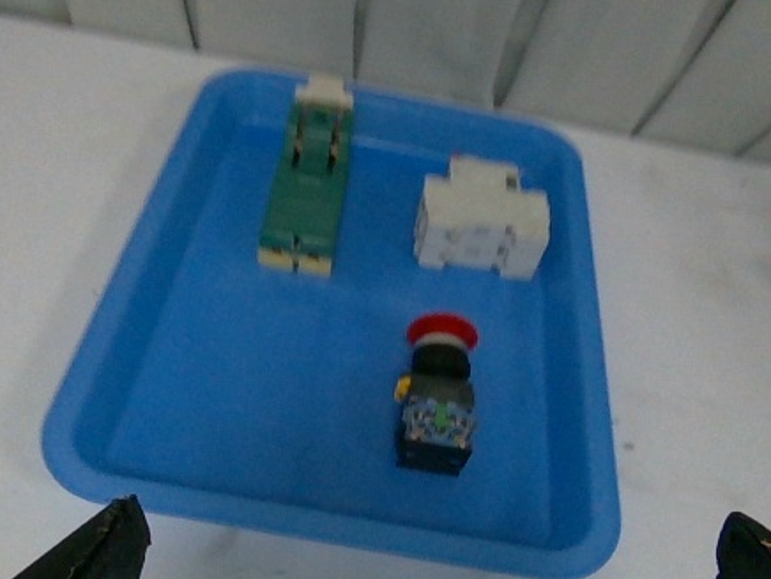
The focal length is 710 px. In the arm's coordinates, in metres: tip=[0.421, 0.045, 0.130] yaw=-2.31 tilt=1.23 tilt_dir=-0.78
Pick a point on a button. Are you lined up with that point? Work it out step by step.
Button: at (435, 406)
Spot straight below the gripper: below the picture
Offset right in the picture ≈ 0.056 m
Offset up in the picture ≈ 0.155 m
Picture right, in the arm's axes = (cos(yaw), sin(yaw)) = (cos(-2.31), sin(-2.31)) = (-0.674, -0.739)
Picture up, in the arm's axes = (-sin(yaw), cos(yaw)) = (0.739, -0.674)
Move = offset right × picture right + offset up × picture up = 0.056 × (-0.674, -0.739) + 0.155 × (0.739, -0.674) = (0.077, -0.146) m
Target = tip + move = (0.421, 0.045) + (0.077, -0.146) = (0.498, -0.101) m
Length of the move = √(0.077² + (-0.146)²) = 0.165 m
Lined up (within 0.02 m)? 0.165 ≥ 0.02, so no
